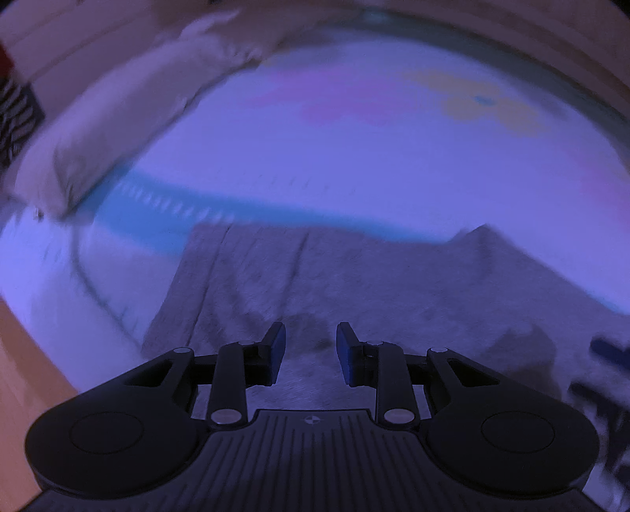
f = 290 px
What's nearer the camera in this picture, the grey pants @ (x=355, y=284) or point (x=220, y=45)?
The grey pants @ (x=355, y=284) sits closer.
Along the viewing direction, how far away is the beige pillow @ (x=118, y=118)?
33.4 cm or so.
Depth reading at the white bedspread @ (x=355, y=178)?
About 33.7 cm.
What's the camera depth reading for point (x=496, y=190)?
The depth is 33.2 cm.
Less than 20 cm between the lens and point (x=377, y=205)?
No.
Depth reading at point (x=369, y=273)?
I'd estimate 24.6 cm.
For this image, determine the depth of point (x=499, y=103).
47.2 cm from the camera.
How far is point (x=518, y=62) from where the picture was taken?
64.4 cm.
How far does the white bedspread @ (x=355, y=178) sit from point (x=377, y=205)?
I'd say 5.0 cm.
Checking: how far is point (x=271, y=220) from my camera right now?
Maybe 30.4 cm.
